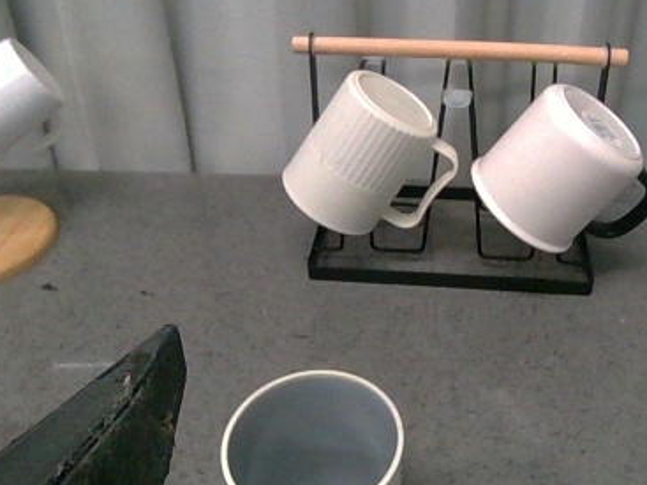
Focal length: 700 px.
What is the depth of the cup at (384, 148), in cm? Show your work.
Physical size: about 11.4 cm
Edges: (330, 229), (418, 99)
Size in pixels = sqrt((418 - 330)^2 + (229 - 99)^2) = 157 px
Depth = focal length * physical size / size in pixels = 700 * 11.4 / 157 = 50.8 cm
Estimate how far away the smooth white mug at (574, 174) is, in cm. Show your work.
Physical size: about 10.7 cm
Edges: (516, 235), (623, 125)
Size in pixels = sqrt((623 - 516)^2 + (235 - 125)^2) = 153 px
Depth = focal length * physical size / size in pixels = 700 * 10.7 / 153 = 49.0 cm
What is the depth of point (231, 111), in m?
0.678
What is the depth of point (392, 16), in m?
0.643
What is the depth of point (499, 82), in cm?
56.6
